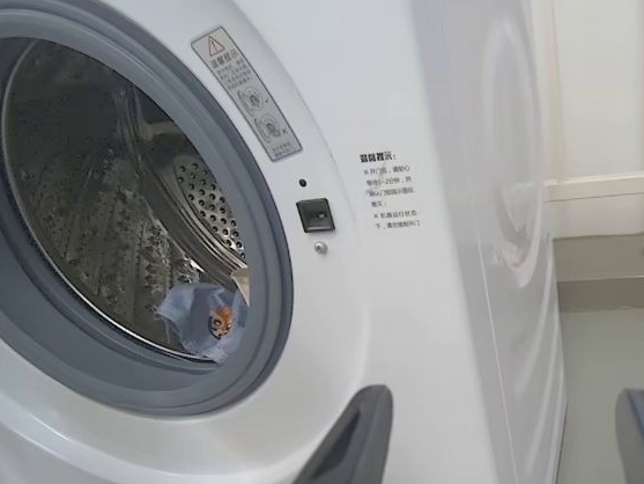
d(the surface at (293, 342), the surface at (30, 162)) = 354 millimetres
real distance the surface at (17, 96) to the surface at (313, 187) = 333 millimetres
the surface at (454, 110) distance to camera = 355 millimetres
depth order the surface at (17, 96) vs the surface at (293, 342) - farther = the surface at (17, 96)
